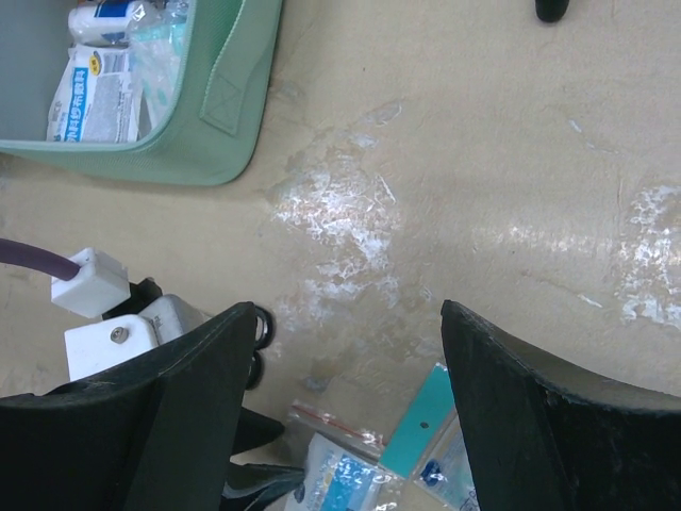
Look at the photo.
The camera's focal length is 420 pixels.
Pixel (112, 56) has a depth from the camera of 33.7 centimeters.
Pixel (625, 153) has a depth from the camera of 22.5 centimeters.
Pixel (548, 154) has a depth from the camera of 24.0 centimeters.
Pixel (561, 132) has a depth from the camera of 23.8 centimeters.
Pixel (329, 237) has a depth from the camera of 28.8 centimeters.
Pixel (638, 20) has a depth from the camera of 22.7 centimeters.
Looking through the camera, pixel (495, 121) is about 25.2 centimeters away.
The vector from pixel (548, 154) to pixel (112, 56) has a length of 34.0 centimeters.
